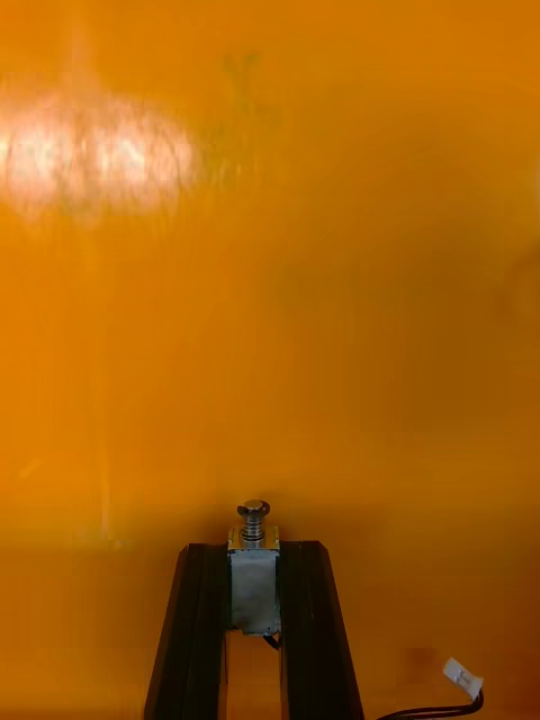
Along the camera's viewing axis, point column 493, row 74 is 3 in out.
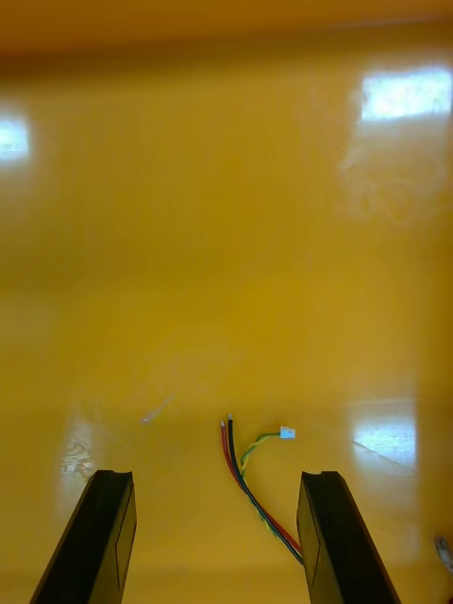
Along the camera's viewing axis, point column 275, row 301 is 6 in out.
